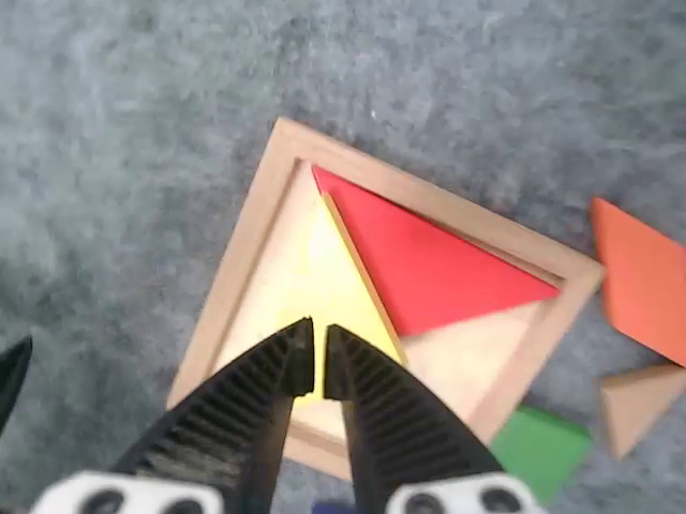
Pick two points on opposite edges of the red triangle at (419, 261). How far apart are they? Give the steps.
True size ≈ 3.8 cm
Edge pixels: (391, 318), (437, 226)
Apparent size = sqrt((437 - 391)^2 + (318 - 226)^2) = 103 px
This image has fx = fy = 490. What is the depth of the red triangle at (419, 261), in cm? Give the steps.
Distance = focal length * true size / apparent size = 490 * 3.8 / 103 = 18.1 cm
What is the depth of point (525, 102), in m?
0.161
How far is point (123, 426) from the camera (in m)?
0.211
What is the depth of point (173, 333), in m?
0.196
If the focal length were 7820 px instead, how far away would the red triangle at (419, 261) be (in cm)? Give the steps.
Distance = focal length * true size / apparent size = 7820 * 3.8 / 103 = 288.5 cm
